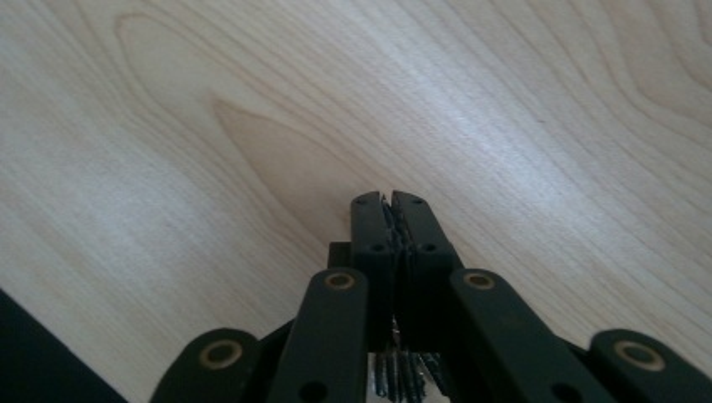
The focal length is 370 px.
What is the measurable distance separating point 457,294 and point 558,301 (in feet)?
0.260

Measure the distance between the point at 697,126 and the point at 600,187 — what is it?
36 millimetres

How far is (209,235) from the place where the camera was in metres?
0.126

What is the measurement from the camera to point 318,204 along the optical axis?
124mm

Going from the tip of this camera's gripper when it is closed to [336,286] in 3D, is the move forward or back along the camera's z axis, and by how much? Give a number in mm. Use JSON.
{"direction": "back", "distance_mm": 42}

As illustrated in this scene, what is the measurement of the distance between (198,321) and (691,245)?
0.562ft

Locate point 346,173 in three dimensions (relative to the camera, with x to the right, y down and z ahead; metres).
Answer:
(-0.003, -0.009, 0.123)

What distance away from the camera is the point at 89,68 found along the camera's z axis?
4.80 inches

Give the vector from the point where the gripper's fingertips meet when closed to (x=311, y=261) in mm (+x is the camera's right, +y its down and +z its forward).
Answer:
(-24, 14, 14)

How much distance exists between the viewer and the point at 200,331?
129 mm

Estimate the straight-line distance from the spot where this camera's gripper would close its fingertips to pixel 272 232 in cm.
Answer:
4.0

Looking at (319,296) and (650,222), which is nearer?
(319,296)

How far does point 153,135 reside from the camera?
0.123 meters

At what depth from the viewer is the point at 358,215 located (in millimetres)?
89

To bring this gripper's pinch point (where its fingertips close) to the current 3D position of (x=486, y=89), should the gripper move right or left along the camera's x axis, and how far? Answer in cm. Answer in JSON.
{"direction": "right", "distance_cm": 3.4}

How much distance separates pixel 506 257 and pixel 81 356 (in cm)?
15.5

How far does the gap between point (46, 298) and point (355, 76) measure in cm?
13.4

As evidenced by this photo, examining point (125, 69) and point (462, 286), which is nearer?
point (462, 286)

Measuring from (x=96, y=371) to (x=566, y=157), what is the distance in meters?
0.182

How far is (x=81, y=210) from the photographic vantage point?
126 millimetres

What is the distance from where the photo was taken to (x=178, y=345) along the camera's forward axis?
130 millimetres

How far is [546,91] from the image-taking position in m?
0.119

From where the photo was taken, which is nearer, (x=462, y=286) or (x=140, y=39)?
(x=462, y=286)

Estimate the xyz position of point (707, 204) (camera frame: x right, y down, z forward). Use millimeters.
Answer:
(118, 1, 122)

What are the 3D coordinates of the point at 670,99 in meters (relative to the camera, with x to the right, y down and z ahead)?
(0.103, -0.033, 0.119)
